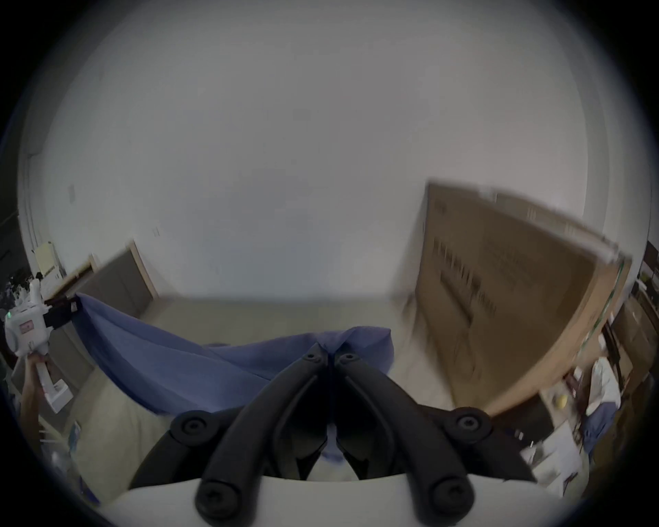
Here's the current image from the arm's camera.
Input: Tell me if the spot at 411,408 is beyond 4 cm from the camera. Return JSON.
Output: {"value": true}
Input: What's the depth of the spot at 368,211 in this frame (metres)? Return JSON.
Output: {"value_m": 0.677}
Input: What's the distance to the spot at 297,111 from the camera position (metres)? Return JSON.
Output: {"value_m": 0.511}
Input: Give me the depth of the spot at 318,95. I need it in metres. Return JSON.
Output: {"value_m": 0.479}
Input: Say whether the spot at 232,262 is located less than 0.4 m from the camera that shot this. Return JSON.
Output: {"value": false}
